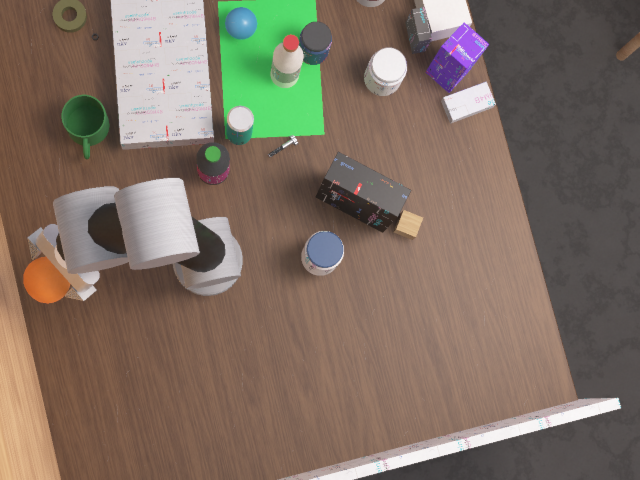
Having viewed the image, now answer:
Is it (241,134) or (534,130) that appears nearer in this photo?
(241,134)

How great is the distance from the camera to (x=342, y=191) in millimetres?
2411

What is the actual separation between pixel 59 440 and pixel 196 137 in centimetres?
66.4

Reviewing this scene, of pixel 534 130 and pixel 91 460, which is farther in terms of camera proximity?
pixel 534 130

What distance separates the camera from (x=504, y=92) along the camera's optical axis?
10.826 feet

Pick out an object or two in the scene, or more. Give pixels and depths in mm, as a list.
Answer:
- jar [322, 253]: 2449 mm

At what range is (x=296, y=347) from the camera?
255.1 cm

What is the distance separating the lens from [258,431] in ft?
8.273

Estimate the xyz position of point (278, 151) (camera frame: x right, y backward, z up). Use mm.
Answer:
(-86, -2586, 183)

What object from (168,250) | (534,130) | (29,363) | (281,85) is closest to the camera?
(168,250)

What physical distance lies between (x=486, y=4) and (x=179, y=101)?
3.698 feet

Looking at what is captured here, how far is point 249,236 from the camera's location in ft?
8.442

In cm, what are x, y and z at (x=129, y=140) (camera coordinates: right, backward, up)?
(-38.4, -252.1, 20.0)

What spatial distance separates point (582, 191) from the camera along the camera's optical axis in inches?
129.16

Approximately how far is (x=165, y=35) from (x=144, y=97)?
13.7cm

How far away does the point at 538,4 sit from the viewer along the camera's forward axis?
10.959 feet

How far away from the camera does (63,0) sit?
8.493 feet

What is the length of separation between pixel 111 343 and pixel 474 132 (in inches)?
34.34
